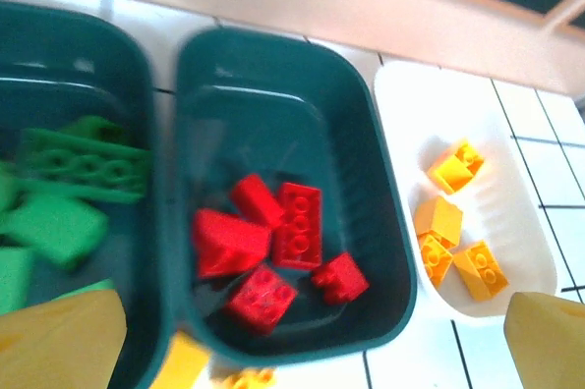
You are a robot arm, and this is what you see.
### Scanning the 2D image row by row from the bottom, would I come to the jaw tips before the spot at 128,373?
No.

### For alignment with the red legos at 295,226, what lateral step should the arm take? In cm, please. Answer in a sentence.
The left-right offset of the red legos at 295,226 with respect to the end effector is 1.3 cm left.

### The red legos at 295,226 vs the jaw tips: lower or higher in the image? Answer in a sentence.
The red legos at 295,226 is higher in the image.

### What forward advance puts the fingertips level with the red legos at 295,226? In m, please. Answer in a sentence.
Looking down the gripper's axis, the fingertips are behind the red legos at 295,226 by 0.182 m.

